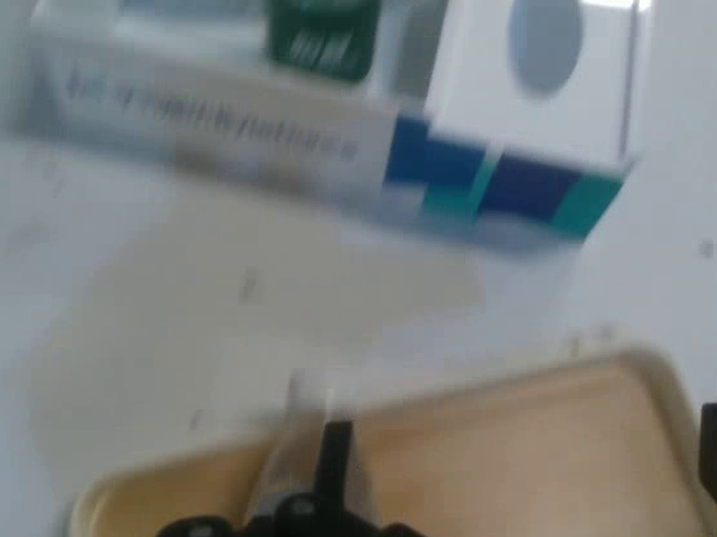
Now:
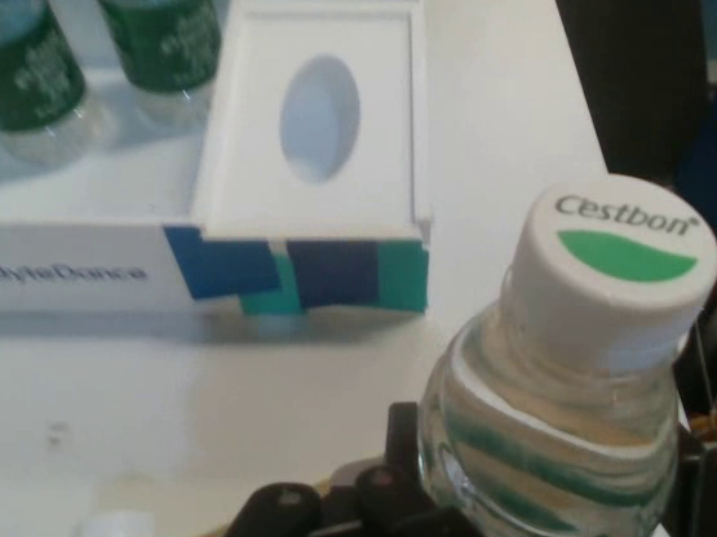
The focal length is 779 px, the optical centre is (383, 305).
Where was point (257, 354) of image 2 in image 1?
[428, 246]
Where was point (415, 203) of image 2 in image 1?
[627, 140]
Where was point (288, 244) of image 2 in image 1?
[502, 154]
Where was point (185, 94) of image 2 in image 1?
out of view
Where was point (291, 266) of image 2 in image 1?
[491, 174]
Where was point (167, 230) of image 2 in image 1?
[399, 117]
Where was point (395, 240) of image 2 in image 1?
[601, 173]
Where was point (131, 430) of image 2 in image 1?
[312, 289]
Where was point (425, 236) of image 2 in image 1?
[624, 174]
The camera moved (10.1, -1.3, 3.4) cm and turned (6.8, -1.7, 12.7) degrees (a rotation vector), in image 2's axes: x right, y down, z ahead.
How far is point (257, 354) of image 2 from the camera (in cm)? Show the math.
Same point in image 1: (428, 246)
Lens distortion: small
Corrected for the turn = (428, 246) rotated by (-6.8, 1.7, -12.7) degrees = (447, 327)
Shift in x = 447 - 257 = 190 px
Pixels from centre = 447 - 383 = 64 px
Depth = (focal length · move right - pixels from centre · move ahead) / shift = (779 · 10.1 - 64 · 3.4) / 190 = (7867.9 - 217.6) / 190 = 7650.3 / 190 = 40.3 cm
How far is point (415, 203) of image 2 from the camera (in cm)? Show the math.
Same point in image 1: (627, 140)
Lens distortion: small
Corrected for the turn = (627, 140) rotated by (-6.8, 1.7, -12.7) degrees = (615, 182)
Shift in x = 615 - 415 = 200 px
Pixels from centre = 615 - 383 = 232 px
Depth = (focal length · move right - pixels from centre · move ahead) / shift = (779 · 10.1 - 232 · 3.4) / 200 = (7867.9 - 788.8) / 200 = 7079.1 / 200 = 35.4 cm
